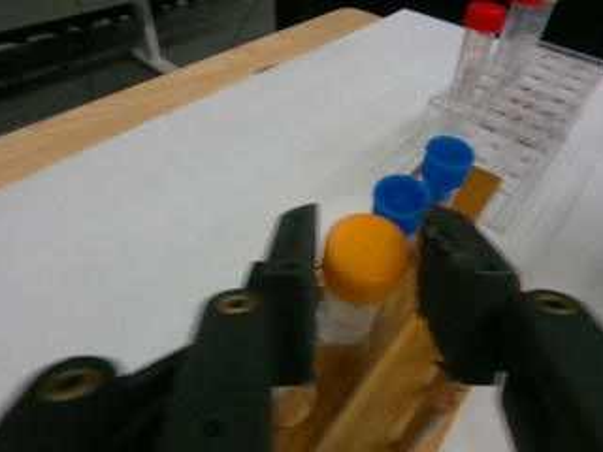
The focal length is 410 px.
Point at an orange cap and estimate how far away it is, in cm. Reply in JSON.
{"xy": [366, 255], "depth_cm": 8.3}
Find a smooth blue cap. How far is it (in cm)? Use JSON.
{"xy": [449, 157], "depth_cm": 13.5}
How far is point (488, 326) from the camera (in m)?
0.072
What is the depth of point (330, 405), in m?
0.098
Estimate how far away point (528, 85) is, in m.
0.289
